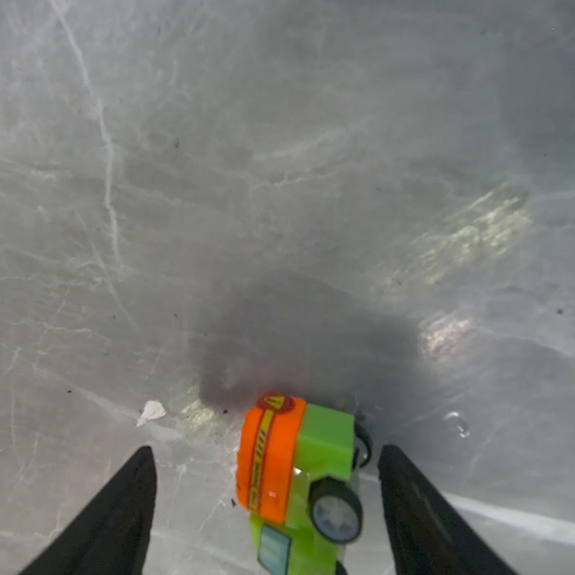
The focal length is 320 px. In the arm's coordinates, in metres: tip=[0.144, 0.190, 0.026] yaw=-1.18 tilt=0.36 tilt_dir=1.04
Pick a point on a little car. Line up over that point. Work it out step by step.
Little car: pixel (305, 446)
Going straight down, the gripper lands at: (263, 462)
Offset right in the picture: about 0.013 m
Offset up in the picture: about 0.010 m
Picture right, in the arm's axes = (cos(yaw), sin(yaw)) = (cos(-1.18), sin(-1.18)) = (0.381, -0.925)
Picture up, in the arm's axes = (-sin(yaw), cos(yaw)) = (0.925, 0.381)
Move = offset right * picture right + offset up * picture up = 0.013 * (0.381, -0.925) + 0.010 * (0.925, 0.381) = (0.014, -0.008) m
New position = tip + move = (0.144, 0.190) + (0.014, -0.008) = (0.158, 0.182) m
Length of the move = sqrt(0.014^2 + (-0.008)^2) = 0.016 m
Lined up already (within 0.02 m)? 0.016 < 0.02, so yes
